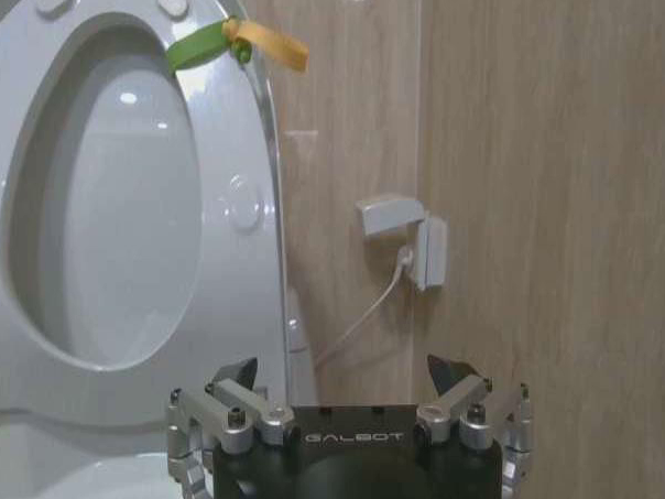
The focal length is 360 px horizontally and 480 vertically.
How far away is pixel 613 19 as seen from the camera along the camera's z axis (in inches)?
12.86

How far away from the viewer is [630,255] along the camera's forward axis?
1.021ft

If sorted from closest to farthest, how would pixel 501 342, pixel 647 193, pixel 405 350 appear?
pixel 647 193 → pixel 501 342 → pixel 405 350

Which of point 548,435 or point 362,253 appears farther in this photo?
point 362,253

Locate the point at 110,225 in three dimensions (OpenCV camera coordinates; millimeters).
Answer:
(-277, -22, 441)

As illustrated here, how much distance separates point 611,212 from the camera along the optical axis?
328 mm

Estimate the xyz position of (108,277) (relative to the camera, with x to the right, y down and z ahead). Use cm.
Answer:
(-28.1, 2.6, 44.2)

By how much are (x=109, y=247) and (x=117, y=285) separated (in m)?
0.037

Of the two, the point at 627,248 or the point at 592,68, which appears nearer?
the point at 627,248

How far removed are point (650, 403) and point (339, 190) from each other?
22.77 inches

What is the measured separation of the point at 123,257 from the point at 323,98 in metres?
0.460

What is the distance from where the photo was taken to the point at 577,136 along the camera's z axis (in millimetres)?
365

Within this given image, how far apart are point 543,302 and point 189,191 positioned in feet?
1.449

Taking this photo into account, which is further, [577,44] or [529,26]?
[529,26]

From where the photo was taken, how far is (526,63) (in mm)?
439

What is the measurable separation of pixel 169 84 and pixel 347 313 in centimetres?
51.3

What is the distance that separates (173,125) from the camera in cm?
45.1

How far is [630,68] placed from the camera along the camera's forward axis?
312mm

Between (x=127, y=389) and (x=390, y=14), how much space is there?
692mm

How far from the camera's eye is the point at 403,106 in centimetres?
77.4

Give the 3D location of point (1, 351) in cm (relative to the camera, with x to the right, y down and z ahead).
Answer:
(-34.7, 8.1, 36.6)

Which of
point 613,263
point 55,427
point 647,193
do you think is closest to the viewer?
point 647,193

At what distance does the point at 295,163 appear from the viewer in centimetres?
76.0
